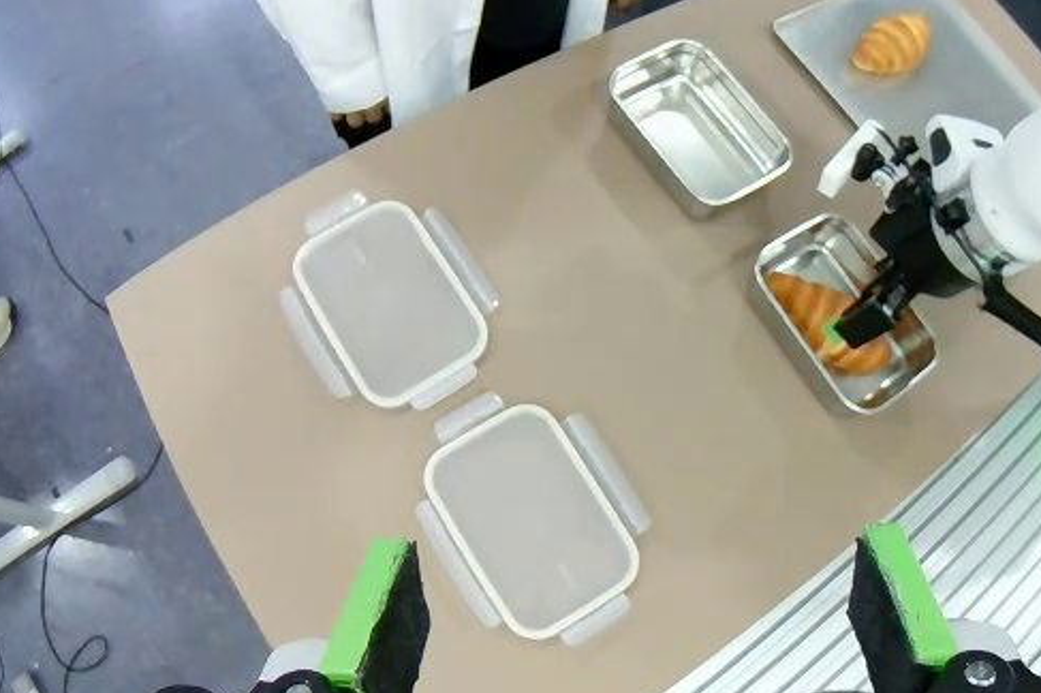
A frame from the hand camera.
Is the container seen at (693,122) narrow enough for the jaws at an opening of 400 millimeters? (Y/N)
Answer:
Y
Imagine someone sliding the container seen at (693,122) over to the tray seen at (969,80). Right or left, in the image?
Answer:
right
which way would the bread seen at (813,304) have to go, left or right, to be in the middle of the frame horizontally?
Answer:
left
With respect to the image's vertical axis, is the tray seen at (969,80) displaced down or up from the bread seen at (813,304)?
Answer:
up
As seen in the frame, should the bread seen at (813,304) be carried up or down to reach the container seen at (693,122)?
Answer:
up
